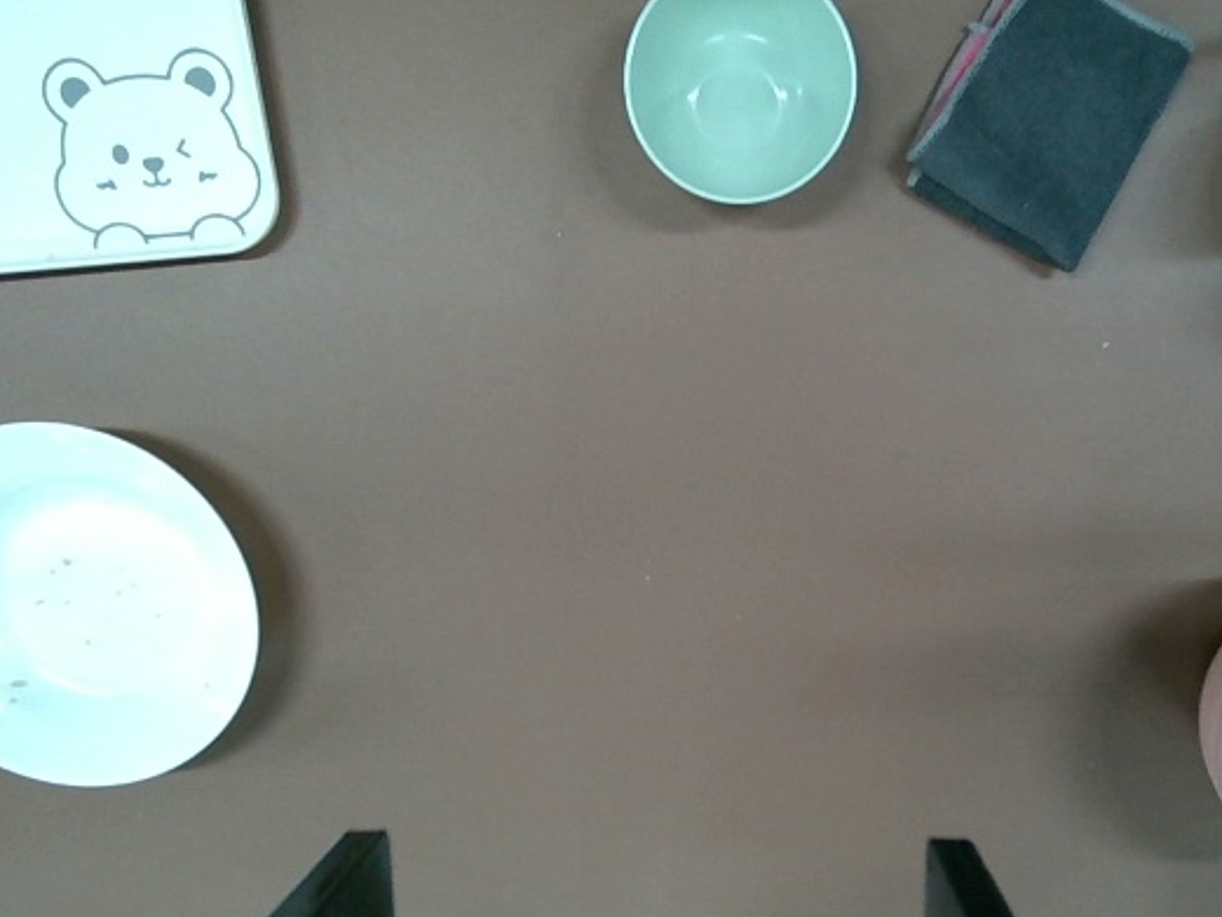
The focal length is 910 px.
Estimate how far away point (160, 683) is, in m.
0.57
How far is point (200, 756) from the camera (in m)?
0.59
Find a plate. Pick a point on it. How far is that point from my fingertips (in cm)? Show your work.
Where the fingertips would meet: pixel (666, 859), depth ≈ 16.4 cm
Plate: pixel (113, 594), depth ≈ 56.0 cm
Forward = object depth - fingertip depth = 56.0 - 16.4 = 39.6 cm
Right of the fingertips ≈ -37.0 cm
Down from the fingertips ≈ -1.9 cm
Straight-line distance = sqrt(forward^2 + right^2 + down^2) = sqrt(39.6^2 + (-37.0)^2 + (-1.9)^2) = 54.2 cm
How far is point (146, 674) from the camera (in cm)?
57.0
